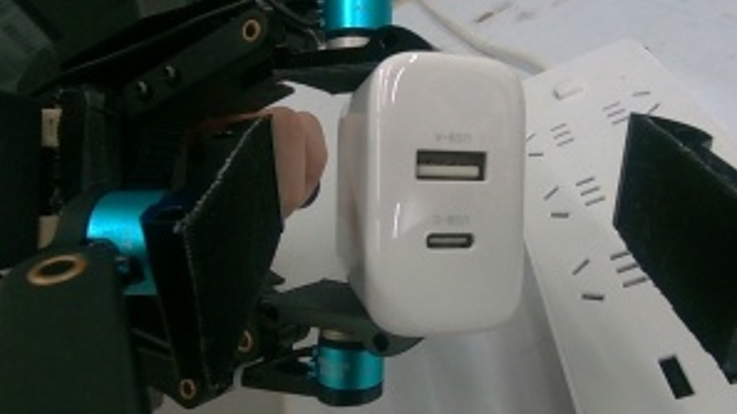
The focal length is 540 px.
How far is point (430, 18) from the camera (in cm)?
50.8
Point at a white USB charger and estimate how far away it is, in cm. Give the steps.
Location: (435, 192)
Opposite edges: (431, 53), (431, 333)
Size in pixels = 333 − 53 = 280 px
Actual size ≈ 4.4 cm
Distance = focal length × actual size / size in pixels = 540 × 4.4 / 280 = 8.5 cm
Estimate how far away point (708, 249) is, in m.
0.082
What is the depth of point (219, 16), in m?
0.134
